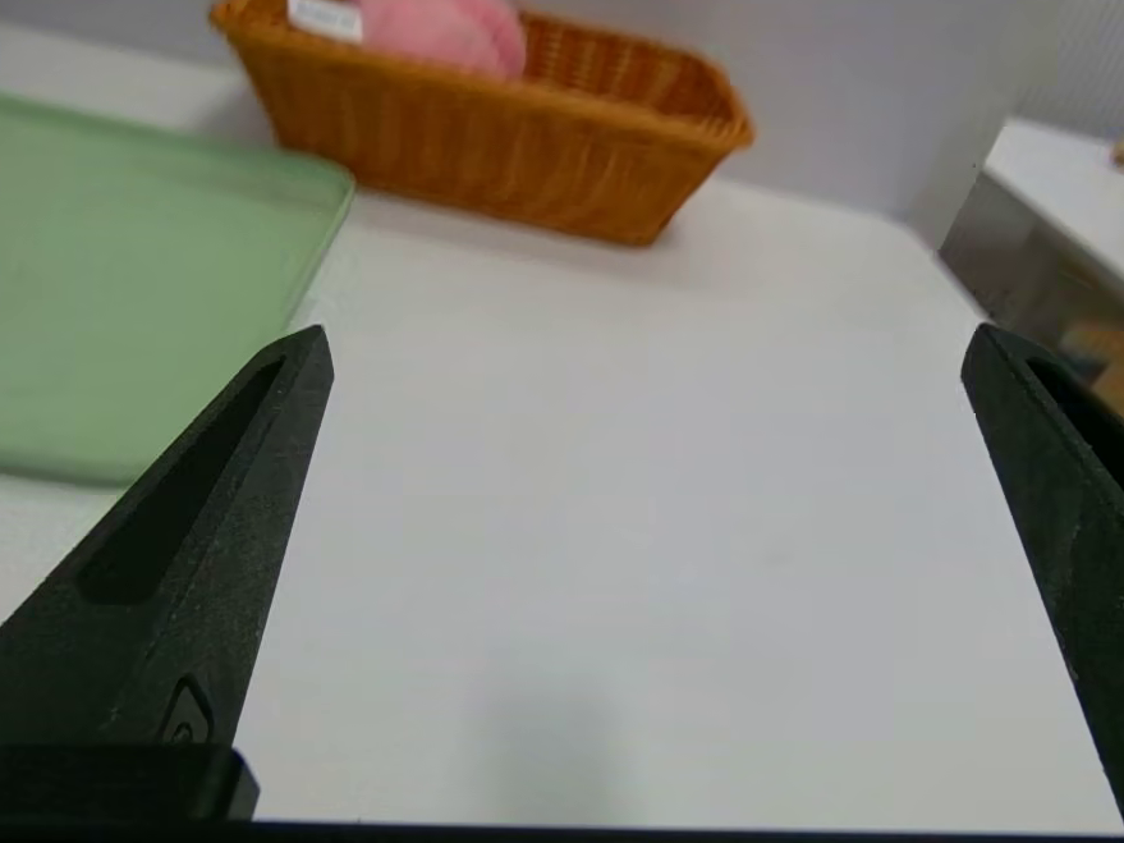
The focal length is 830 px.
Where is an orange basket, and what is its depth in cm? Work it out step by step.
Pixel: (503, 152)
Edges: (233, 50), (720, 162)
Apparent size = √((720 − 233)² + (162 − 50)²) = 500 px
Real size ≈ 25.5 cm
Depth = focal length × real size / apparent size = 830 × 25.5 / 500 = 42.3 cm
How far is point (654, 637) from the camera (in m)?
0.258
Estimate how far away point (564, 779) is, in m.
0.213
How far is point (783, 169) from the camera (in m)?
0.645
